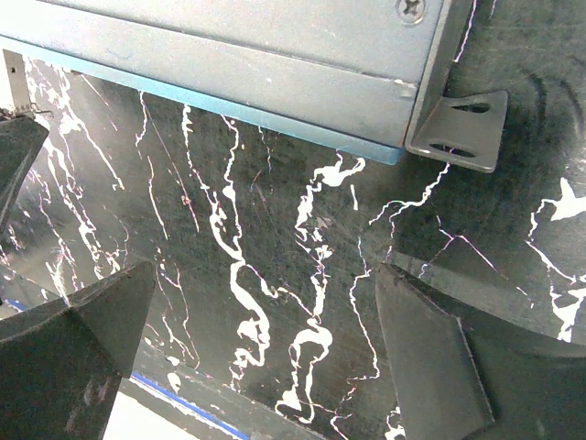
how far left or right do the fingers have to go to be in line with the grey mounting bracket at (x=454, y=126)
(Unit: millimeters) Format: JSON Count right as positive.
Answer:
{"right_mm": 53}
